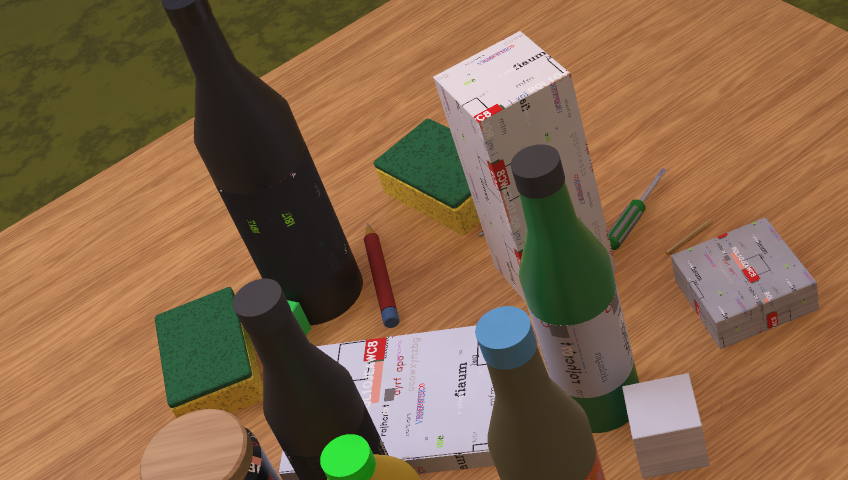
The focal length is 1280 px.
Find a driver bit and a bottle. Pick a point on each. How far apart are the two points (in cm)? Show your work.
Driver bit: at (689, 237), depth: about 100.7 cm
Bottle: at (300, 382), depth: about 77.4 cm
Gap in the image plane: about 29.7 cm
Depth gap = 100.7 - 77.4 = 23.3 cm
Distance = sqrt(gap in the image plane^2 + depth gap^2) = sqrt(29.7^2 + 23.3^2) = 37.7 cm
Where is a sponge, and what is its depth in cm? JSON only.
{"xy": [429, 177], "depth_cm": 108.8}
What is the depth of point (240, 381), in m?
0.985
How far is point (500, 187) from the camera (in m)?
0.904
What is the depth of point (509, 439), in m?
0.716
